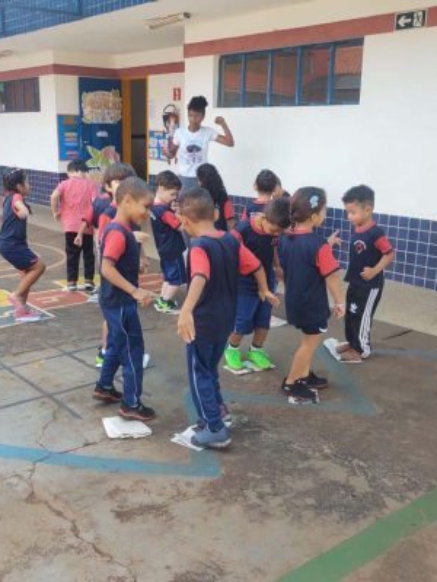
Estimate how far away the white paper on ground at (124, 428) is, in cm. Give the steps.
Edge pixels: (103, 428), (150, 428)
Actual size ≈ 29.1 cm
Apparent size = 150 − 103 = 47 px
Focal length ≈ 620 px
Depth = focal length × actual size ÷ apparent size = 620 × 29.1 ÷ 47 = 383.9 cm
